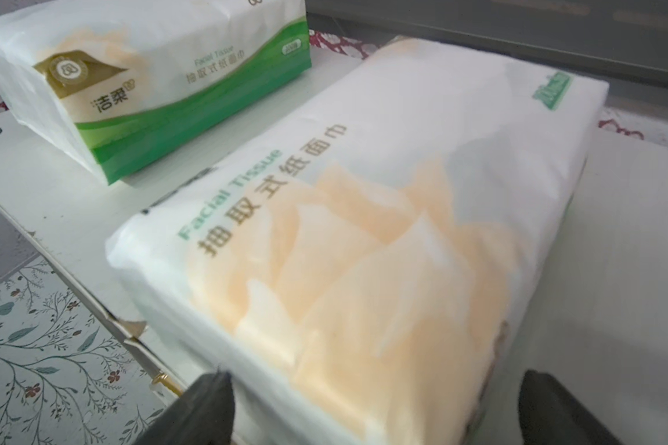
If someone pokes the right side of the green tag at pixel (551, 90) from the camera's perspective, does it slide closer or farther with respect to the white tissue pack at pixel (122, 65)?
closer
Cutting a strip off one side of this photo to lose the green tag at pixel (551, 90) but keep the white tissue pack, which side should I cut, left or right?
right
